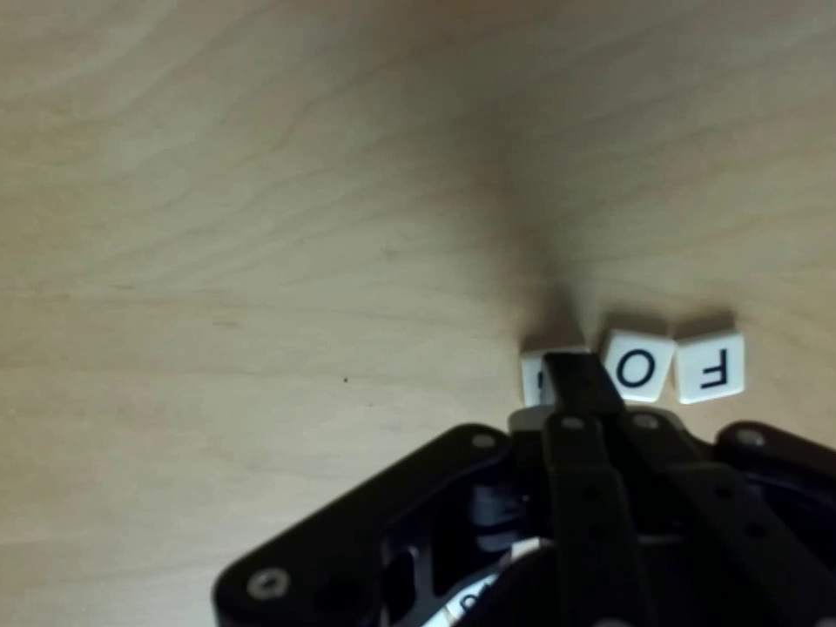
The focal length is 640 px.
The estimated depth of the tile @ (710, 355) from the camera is 17.3 cm.
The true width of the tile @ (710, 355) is 1.9 cm.
